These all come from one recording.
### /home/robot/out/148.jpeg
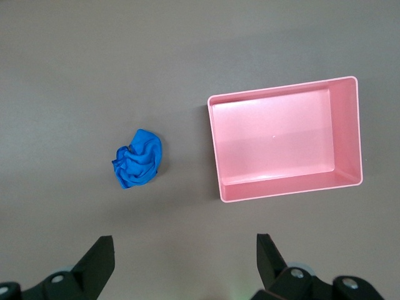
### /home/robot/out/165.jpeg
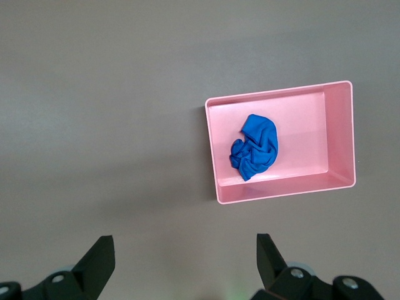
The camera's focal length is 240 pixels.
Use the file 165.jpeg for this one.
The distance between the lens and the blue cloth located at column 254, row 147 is 59.4 cm.
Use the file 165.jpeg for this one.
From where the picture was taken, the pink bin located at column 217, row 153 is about 63.9 cm away.
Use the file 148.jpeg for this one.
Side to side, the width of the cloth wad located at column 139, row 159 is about 15.1 cm.
